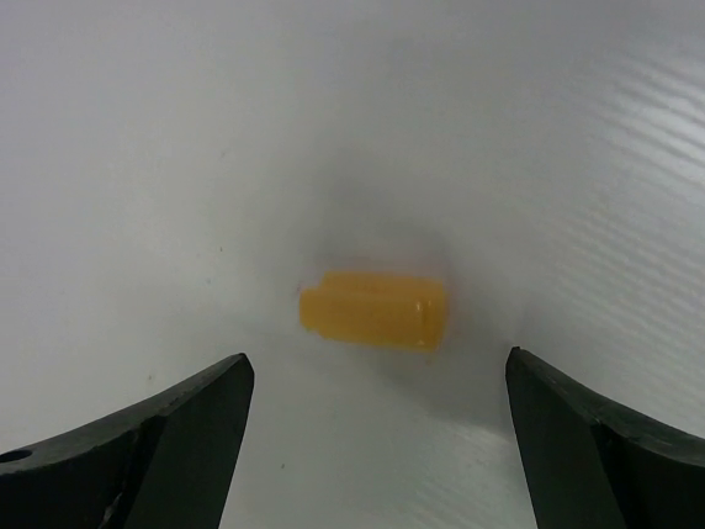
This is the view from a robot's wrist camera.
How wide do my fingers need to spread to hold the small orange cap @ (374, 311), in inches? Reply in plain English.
To fit around the small orange cap @ (374, 311), the fingers should spread 1.0 inches.

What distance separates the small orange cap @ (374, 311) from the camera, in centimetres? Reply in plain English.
The camera sees the small orange cap @ (374, 311) at a depth of 14.9 centimetres.

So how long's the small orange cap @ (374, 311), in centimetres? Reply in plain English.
The object referred to as the small orange cap @ (374, 311) is roughly 4.8 centimetres long.

